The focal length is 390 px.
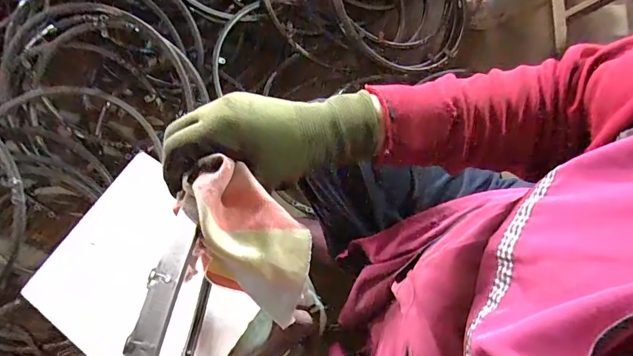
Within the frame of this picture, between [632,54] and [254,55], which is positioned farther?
[254,55]

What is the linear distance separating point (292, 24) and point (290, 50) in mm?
66

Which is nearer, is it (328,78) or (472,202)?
(472,202)

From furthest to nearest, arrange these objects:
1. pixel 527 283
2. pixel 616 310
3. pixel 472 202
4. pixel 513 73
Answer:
pixel 472 202 > pixel 513 73 > pixel 527 283 > pixel 616 310

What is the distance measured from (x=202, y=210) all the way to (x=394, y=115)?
5.93 inches

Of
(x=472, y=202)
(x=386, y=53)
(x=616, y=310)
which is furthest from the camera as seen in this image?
(x=386, y=53)

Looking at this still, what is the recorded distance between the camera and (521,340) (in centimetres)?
20.9

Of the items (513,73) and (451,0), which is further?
(451,0)

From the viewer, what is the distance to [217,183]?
0.251 meters

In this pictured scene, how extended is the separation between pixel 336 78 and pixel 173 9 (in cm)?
41.0

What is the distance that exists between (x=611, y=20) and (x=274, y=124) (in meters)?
1.271

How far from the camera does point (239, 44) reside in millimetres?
1012

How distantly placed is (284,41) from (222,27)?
154 mm

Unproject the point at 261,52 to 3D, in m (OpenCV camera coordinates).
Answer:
(-0.143, -0.327, 1.023)

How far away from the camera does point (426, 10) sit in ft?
3.734

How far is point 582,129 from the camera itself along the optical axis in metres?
0.293

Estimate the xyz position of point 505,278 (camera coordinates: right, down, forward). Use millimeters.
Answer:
(125, 67, 262)

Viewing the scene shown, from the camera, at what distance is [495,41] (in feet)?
3.655

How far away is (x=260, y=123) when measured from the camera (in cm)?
27.0

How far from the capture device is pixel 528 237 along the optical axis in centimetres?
25.5

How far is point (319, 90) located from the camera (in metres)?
1.057

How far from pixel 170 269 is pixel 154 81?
3.034ft

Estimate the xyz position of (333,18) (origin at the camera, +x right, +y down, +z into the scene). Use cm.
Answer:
(4.2, -39.0, 96.3)
